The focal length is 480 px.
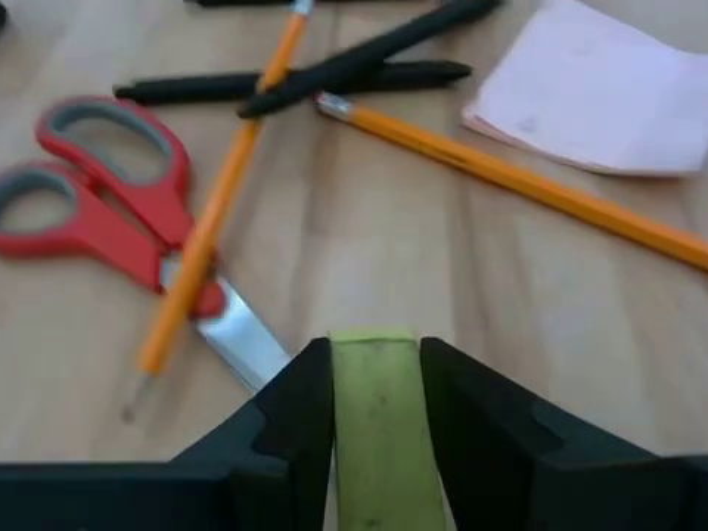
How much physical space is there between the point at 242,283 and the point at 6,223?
0.095 metres

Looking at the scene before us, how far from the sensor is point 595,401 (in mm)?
118

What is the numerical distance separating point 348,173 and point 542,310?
3.00 inches

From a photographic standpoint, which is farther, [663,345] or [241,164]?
[241,164]

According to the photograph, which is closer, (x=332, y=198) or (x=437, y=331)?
(x=437, y=331)

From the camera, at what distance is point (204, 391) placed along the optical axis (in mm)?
125

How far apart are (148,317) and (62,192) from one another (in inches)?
2.72

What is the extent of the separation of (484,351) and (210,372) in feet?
0.241

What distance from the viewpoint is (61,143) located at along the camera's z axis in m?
0.168

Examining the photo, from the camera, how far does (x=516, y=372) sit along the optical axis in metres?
0.123

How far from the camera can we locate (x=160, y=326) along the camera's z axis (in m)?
0.125

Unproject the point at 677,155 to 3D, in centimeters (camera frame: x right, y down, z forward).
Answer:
(10.1, -3.4, 15.4)

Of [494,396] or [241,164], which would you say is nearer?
[494,396]

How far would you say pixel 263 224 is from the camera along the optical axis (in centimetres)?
15.5

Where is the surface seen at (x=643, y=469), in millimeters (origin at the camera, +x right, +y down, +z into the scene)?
(24, 17, 41)

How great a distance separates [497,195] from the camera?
155 millimetres

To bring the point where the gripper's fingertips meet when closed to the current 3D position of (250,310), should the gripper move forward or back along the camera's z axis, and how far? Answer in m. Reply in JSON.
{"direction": "forward", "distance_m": 0.023}

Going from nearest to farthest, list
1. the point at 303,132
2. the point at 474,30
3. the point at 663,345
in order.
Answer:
the point at 663,345 → the point at 303,132 → the point at 474,30

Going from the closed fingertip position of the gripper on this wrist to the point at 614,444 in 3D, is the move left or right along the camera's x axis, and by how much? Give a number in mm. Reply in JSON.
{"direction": "right", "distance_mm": 29}

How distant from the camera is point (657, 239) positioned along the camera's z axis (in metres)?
0.138

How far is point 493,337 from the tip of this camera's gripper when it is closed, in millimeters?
38

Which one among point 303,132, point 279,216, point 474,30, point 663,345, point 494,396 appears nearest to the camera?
point 494,396

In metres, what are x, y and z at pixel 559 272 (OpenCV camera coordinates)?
(0.058, 0.002, 0.139)

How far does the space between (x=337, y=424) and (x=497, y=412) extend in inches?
1.39

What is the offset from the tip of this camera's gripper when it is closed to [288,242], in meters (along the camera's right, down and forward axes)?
(-0.025, -0.027, 0.041)

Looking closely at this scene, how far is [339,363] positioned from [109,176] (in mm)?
112

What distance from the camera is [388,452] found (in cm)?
9.1
